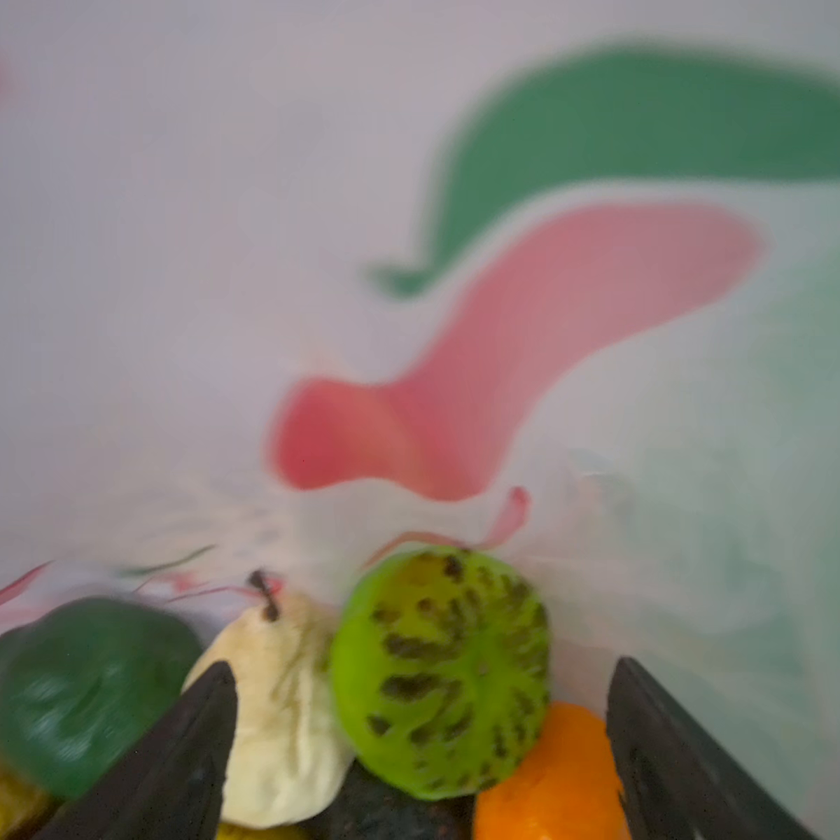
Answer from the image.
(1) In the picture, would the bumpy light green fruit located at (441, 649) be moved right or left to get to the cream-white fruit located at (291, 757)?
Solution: left
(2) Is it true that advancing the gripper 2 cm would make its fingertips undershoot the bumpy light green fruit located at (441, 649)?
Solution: Yes
